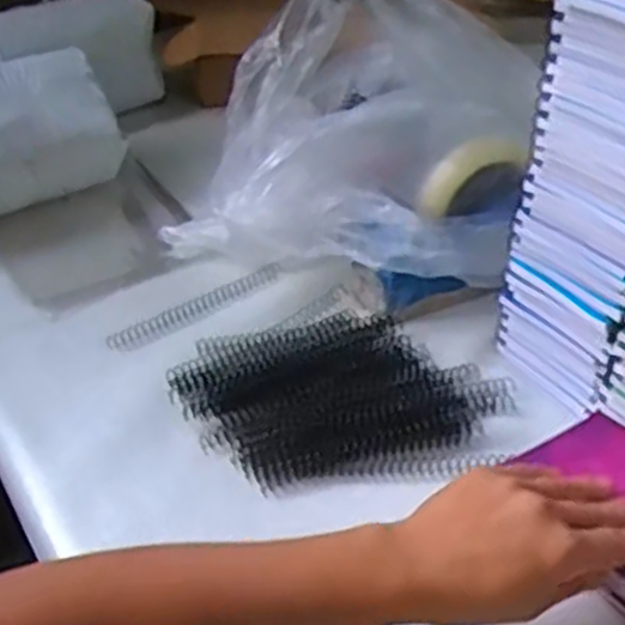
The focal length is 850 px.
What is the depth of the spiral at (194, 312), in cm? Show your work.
Edges: (109, 348), (282, 271)
Actual size ≈ 15.4 cm
Size in pixels = √((282 − 109)² + (348 − 271)²) = 189 px
Distance from the camera = focal length × actual size ÷ size in pixels = 850 × 15.4 ÷ 189 = 69.3 cm
